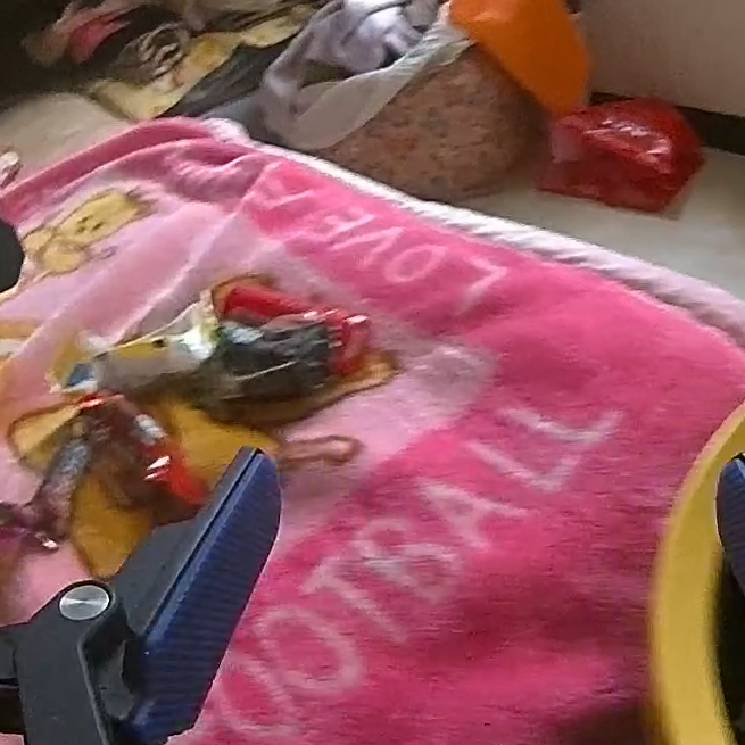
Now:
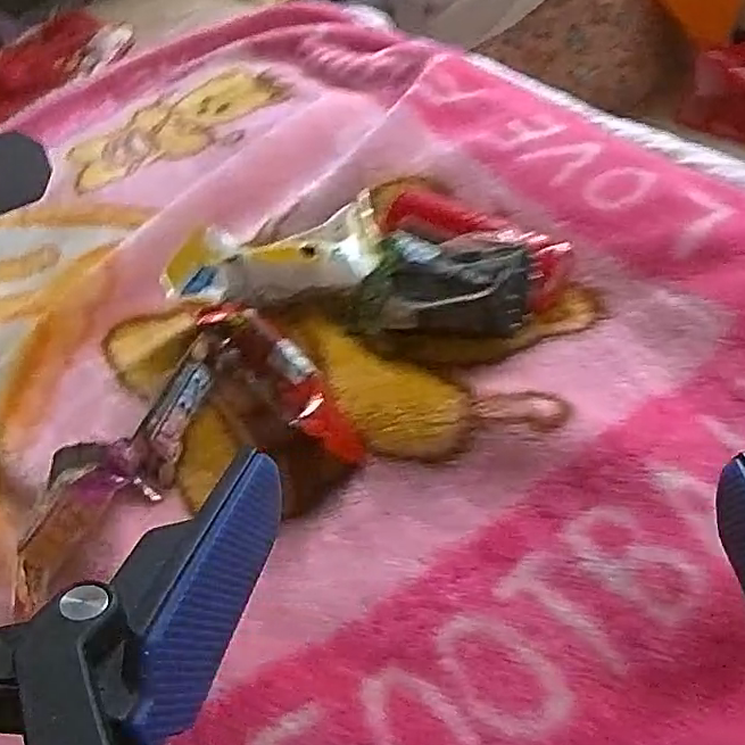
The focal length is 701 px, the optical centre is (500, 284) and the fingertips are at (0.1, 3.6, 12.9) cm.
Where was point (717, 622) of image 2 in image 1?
[473, 597]
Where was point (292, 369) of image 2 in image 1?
[147, 436]
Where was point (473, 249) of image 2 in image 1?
[285, 329]
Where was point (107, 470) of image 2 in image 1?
[12, 523]
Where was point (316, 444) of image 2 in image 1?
[169, 493]
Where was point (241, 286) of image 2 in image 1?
[110, 376]
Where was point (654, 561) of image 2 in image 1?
[421, 554]
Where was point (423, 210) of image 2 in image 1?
[249, 302]
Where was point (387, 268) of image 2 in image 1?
[219, 351]
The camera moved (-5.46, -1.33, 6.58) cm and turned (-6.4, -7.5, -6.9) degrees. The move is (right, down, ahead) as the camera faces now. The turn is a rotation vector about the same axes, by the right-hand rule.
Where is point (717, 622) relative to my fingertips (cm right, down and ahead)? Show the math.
Match in image 1: (473, 597)
Lens distortion: too large to triangulate
Depth by eye: about 18.4 cm
Right of the camera: about 6.5 cm
Down from the camera: about 10.1 cm
From the fingertips = (right, down, depth) - fingertips = (6.5, 10.1, 18.4) - (0.1, 3.6, 12.9) = (6.4, 6.5, 5.5) cm
Between the fingers? no
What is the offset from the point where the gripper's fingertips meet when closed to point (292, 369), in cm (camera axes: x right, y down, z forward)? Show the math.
Match in image 1: (147, 436)
Lens distortion: too large to triangulate
Depth by eye: about 26.0 cm
Right of the camera: about -8.0 cm
Down from the camera: about 3.3 cm
From the fingertips = (right, down, depth) - fingertips = (-8.0, 3.3, 26.0) - (0.1, 3.6, 12.9) = (-8.1, -0.3, 13.1) cm
Between the fingers? no
